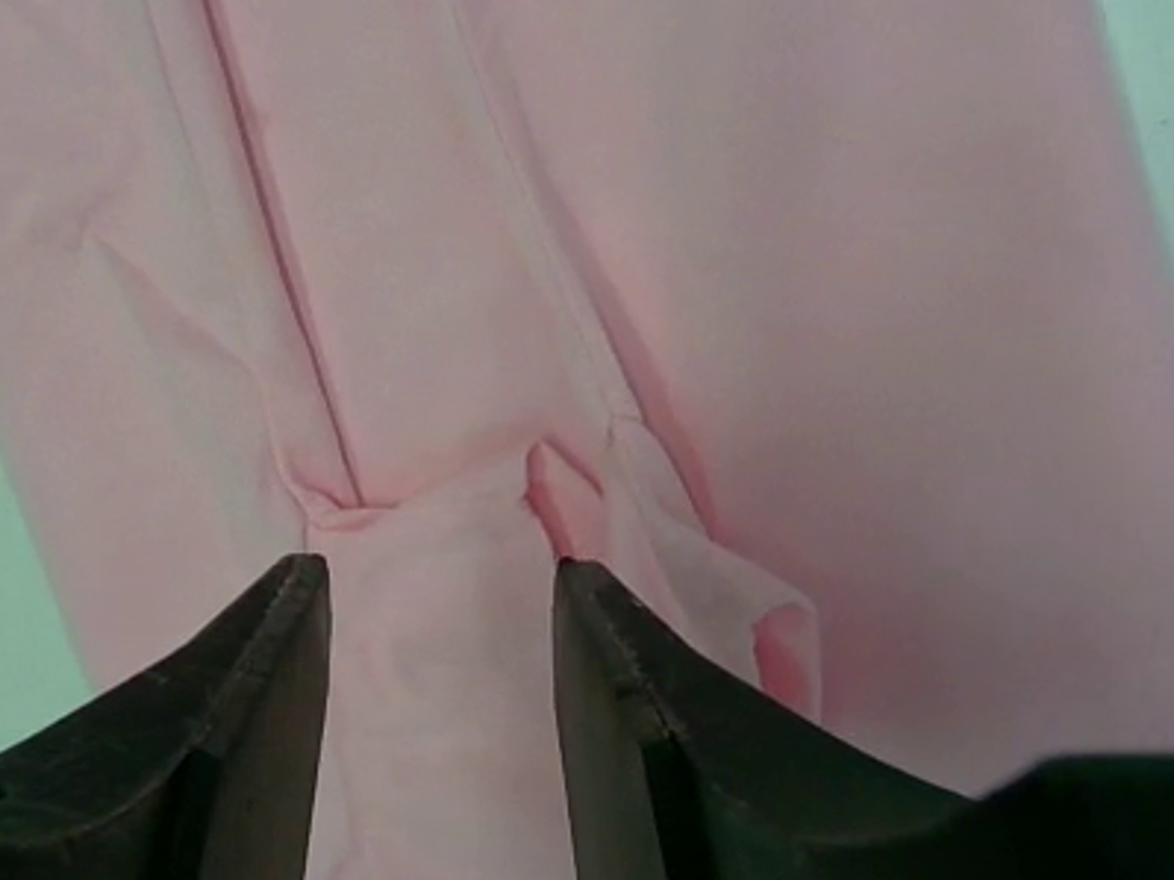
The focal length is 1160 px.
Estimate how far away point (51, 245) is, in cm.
26.9
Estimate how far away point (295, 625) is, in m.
0.12
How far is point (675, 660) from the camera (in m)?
0.10
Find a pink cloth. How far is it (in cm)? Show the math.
Pixel: (469, 151)
Opposite edges: (13, 476), (1116, 108)
Apparent span = √((1116 − 13)² + (476 − 108)²) = 1163 px
True span ≈ 24.7 cm
Depth = focal length × true span / apparent span = 1160 × 24.7 / 1163 = 24.6 cm
